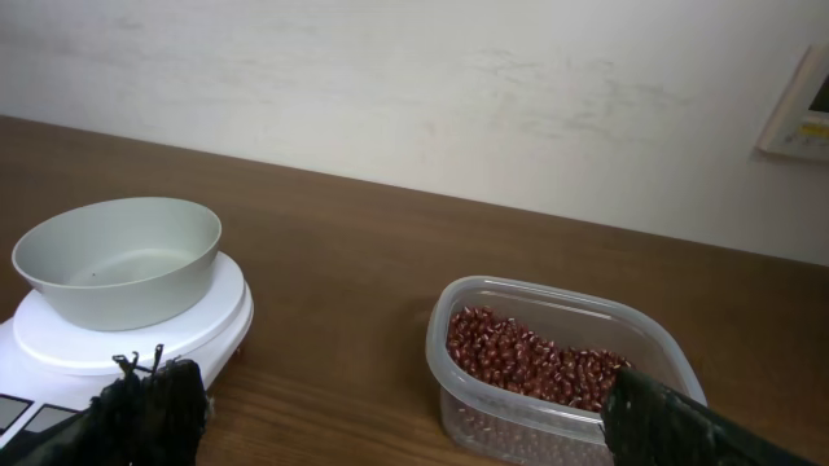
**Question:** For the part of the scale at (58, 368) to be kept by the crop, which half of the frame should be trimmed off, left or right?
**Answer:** Right.

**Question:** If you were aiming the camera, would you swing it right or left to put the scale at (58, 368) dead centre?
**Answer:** Left.

